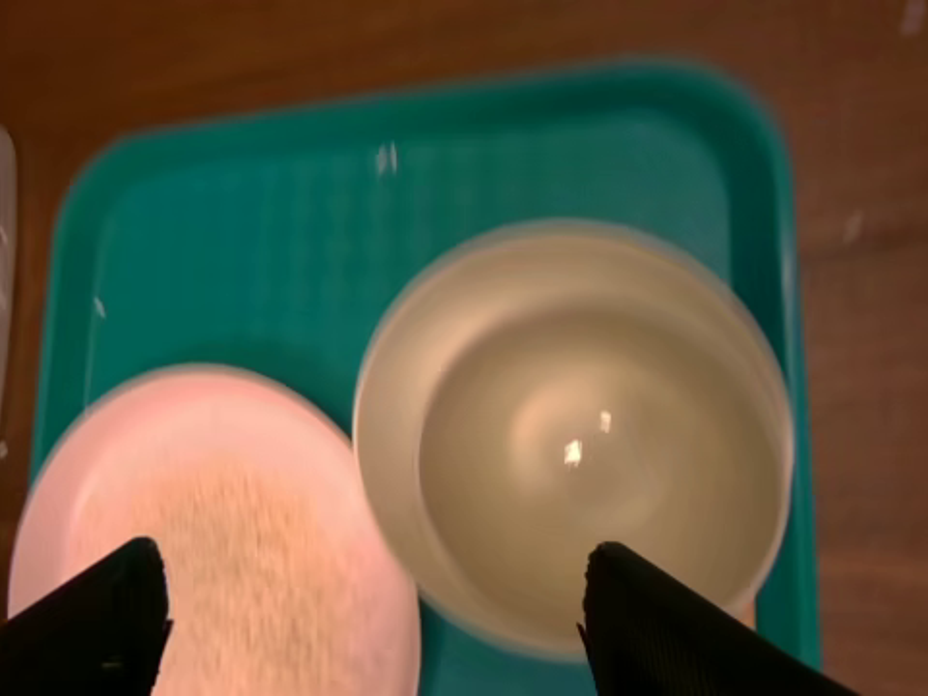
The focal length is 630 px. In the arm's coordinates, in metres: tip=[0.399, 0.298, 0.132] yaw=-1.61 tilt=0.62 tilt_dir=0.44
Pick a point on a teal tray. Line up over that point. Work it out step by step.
Teal tray: pixel (252, 225)
Where the gripper would land: (491, 489)
Gap right in the picture ≈ -0.105 m
Gap up in the picture ≈ 0.108 m
Picture right, in the arm's axes = (cos(yaw), sin(yaw)) = (cos(-1.61), sin(-1.61)) = (-0.039, -0.999)
Picture up, in the arm's axes = (-sin(yaw), cos(yaw)) = (0.999, -0.039)
Move = gap right · picture right + gap up · picture up = -0.105 · (-0.039, -0.999) + 0.108 · (0.999, -0.039) = (0.112, 0.101) m
Target = tip + move = (0.399, 0.298) + (0.112, 0.101) = (0.511, 0.399) m
Length of the move = √(0.112² + 0.101²) = 0.151 m
Already lined up (within 0.02 m)? 0.151 ≥ 0.02, so no
